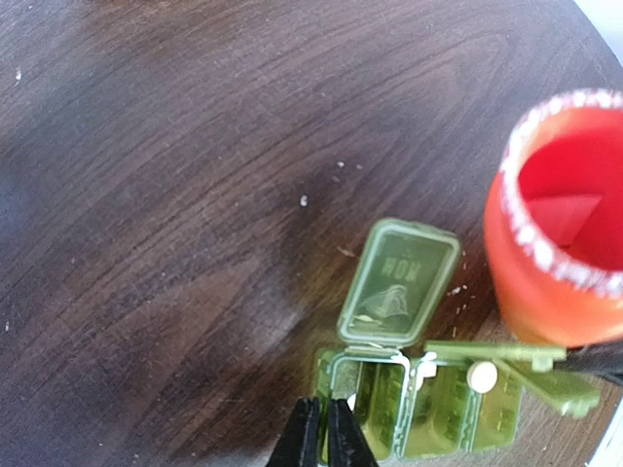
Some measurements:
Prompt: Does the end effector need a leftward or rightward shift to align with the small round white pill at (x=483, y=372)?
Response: right

